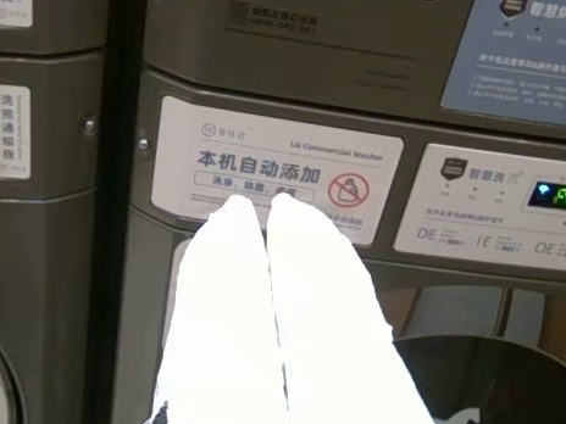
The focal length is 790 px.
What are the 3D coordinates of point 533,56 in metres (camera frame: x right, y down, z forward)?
(0.177, -0.110, 0.602)

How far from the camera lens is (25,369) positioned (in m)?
0.789

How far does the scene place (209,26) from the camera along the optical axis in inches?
23.05

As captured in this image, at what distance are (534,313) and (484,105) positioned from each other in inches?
9.15

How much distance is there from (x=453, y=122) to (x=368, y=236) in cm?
12.0

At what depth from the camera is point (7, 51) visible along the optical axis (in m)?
0.594

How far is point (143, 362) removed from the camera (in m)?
0.772

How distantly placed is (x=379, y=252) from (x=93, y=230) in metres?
0.261

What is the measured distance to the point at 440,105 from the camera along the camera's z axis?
620 mm

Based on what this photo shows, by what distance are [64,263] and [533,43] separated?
0.435 metres

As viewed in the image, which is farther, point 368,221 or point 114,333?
point 114,333

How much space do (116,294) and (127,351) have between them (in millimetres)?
58

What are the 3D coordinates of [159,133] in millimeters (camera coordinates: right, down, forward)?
(-101, -63, 641)

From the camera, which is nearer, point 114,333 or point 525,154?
point 525,154

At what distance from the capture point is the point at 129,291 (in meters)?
0.735

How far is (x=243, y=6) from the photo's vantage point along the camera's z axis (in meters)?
0.577

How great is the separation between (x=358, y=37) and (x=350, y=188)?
0.128 m

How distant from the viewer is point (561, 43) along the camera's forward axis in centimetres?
59.7

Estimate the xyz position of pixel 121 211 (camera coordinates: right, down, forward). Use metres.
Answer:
(-0.153, 0.000, 0.743)

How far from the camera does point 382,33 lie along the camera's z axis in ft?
1.927
